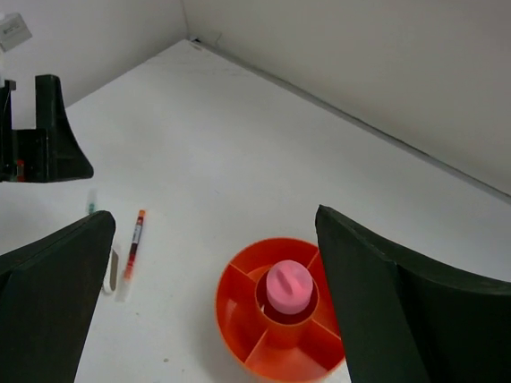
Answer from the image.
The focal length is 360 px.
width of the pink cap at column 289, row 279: 4.0 cm
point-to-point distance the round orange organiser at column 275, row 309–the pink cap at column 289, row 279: 3.8 cm
